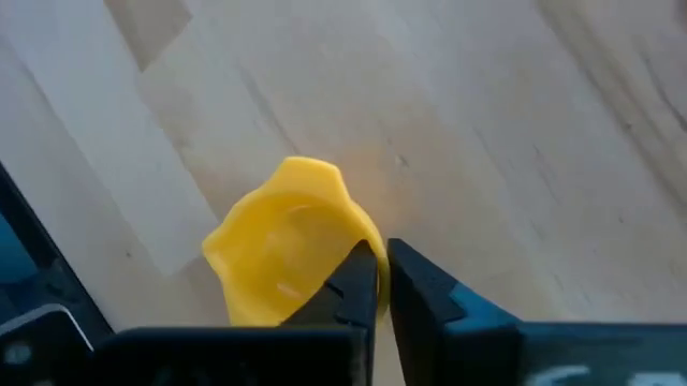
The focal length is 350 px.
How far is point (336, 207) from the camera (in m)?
0.107
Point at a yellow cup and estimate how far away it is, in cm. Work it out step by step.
Pixel: (290, 232)
Edges: (203, 247), (378, 233)
Size in pixels = sqrt((378 - 203)^2 + (247 - 233)^2) = 176 px
Real size ≈ 5.7 cm
Distance = focal length * real size / size in pixels = 350 * 5.7 / 176 = 11.3 cm
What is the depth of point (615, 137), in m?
0.092
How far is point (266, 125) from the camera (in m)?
0.123
